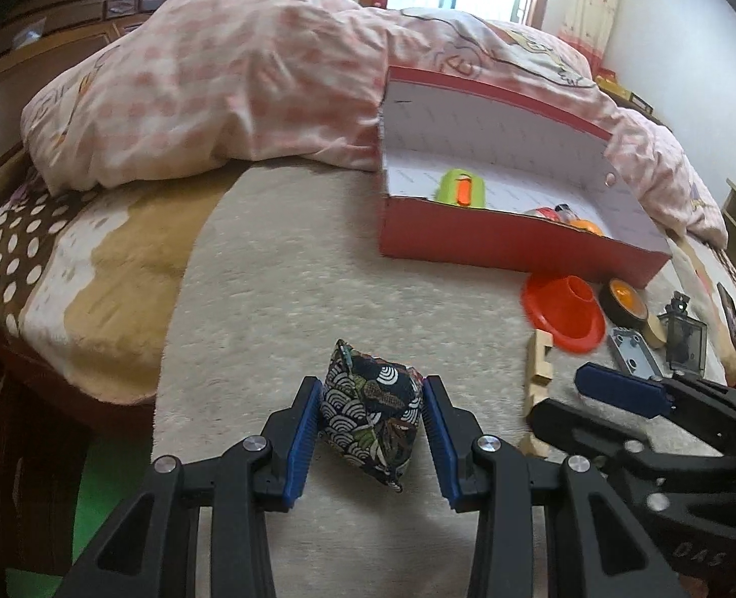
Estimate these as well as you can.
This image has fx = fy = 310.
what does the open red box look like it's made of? cardboard, probably
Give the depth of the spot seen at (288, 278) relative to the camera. 0.182 m
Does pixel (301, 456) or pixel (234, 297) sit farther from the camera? pixel (234, 297)
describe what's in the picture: A black gripper with blue pads holds a small dark patterned fabric pouch over a greyish-beige surface, with an open red box, assorted small items and pink checked bedding behind it.
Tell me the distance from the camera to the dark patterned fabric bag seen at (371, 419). 0.092 m
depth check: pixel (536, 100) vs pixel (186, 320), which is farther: pixel (536, 100)
